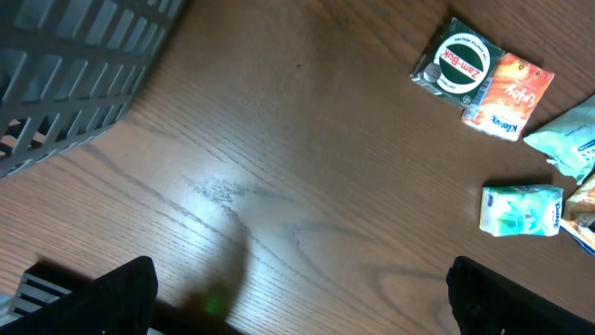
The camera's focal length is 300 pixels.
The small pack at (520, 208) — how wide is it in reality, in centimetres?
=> 5.2 cm.
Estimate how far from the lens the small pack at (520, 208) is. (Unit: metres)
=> 0.319 m.
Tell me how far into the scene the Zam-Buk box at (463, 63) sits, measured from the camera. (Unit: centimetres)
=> 29.0 cm.
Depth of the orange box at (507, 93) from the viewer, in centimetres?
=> 29.0 cm.
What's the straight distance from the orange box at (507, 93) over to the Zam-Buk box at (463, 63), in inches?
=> 2.1 in.
